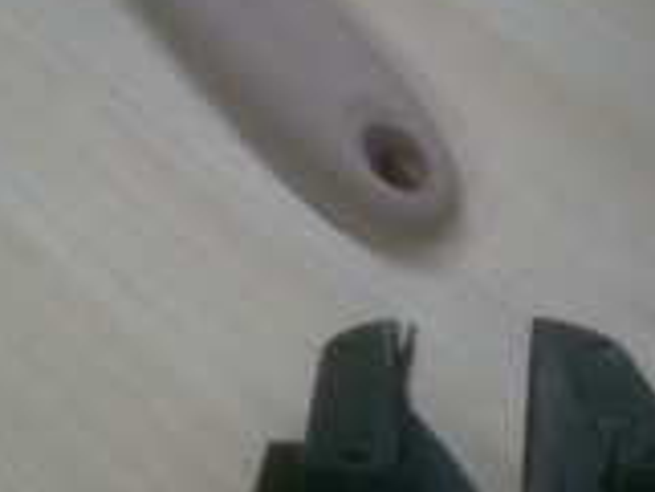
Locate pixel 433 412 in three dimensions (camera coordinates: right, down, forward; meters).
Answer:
(0.017, 0.026, 0.137)

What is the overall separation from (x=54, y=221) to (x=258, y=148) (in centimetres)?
3.8

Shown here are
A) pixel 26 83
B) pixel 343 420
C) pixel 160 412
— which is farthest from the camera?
pixel 26 83

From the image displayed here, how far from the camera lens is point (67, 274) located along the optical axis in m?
0.156

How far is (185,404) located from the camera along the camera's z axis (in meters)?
0.144

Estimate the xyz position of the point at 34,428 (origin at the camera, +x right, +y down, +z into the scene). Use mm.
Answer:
(-48, 31, 148)

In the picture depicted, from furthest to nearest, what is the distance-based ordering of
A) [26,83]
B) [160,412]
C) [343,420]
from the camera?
[26,83] → [160,412] → [343,420]

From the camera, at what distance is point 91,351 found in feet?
0.493

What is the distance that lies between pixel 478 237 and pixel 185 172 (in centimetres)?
5.2

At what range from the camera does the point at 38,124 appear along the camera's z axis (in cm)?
16.7

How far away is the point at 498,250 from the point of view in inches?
5.67

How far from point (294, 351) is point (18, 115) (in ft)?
0.228

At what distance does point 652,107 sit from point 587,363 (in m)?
0.074

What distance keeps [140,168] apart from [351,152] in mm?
38

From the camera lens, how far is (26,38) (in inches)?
6.84

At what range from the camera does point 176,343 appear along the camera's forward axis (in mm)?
148

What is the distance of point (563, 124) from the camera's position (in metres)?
0.149

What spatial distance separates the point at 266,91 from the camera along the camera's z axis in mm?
161

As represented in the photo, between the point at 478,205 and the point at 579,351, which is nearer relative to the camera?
the point at 579,351

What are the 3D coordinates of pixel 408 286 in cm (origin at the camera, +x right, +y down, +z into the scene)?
(1.3, 0.7, 14.4)

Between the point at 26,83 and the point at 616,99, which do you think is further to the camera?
the point at 26,83

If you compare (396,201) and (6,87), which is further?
(6,87)

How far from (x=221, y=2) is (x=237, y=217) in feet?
0.140
